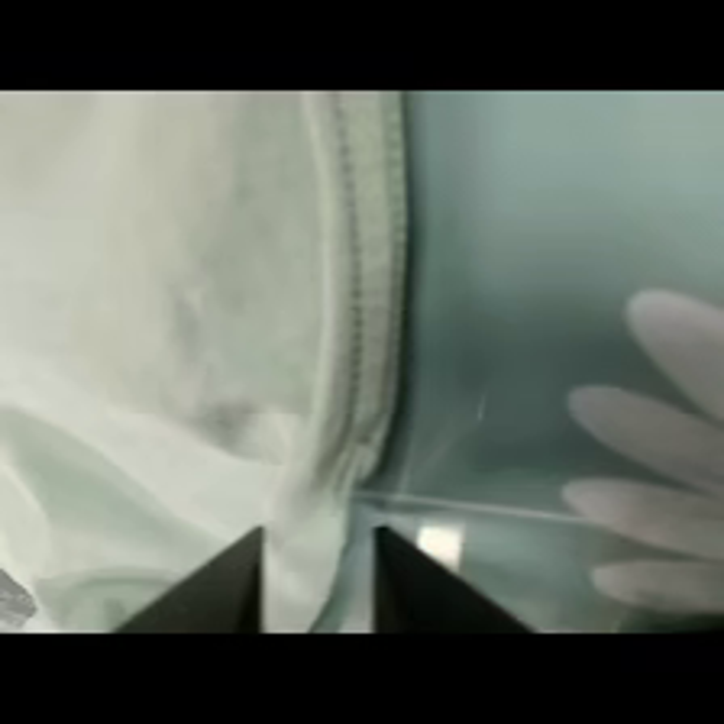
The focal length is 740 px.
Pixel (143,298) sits 18.5cm from the camera.
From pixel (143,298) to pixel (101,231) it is 1.9cm.
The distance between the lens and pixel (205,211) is 15.7cm.
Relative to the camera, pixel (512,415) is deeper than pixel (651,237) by 3.7cm.
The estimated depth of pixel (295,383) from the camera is 17.4cm.
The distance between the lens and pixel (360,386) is 16.3cm.
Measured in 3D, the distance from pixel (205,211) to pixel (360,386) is 5.0cm.
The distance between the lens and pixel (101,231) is 17.9cm.
